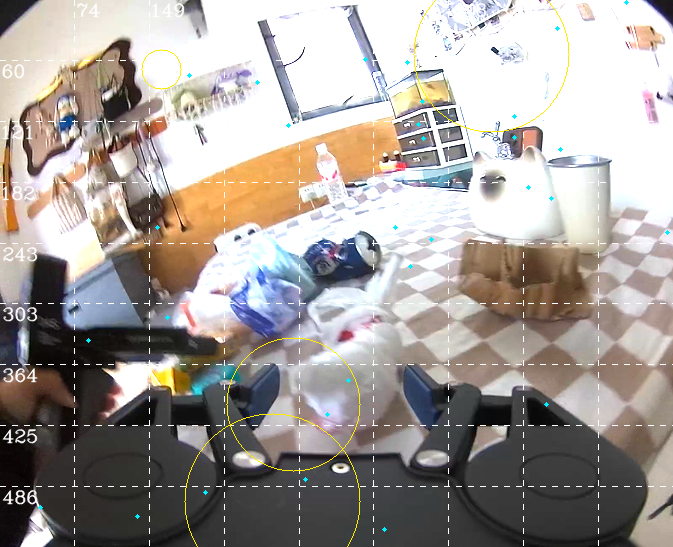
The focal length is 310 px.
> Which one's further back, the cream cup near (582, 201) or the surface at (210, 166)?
surface at (210, 166)
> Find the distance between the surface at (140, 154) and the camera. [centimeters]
137
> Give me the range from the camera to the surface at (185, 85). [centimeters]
131
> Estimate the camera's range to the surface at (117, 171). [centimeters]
132
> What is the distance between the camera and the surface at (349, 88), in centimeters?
169
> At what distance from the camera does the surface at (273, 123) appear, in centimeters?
156
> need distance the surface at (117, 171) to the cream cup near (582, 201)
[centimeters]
195
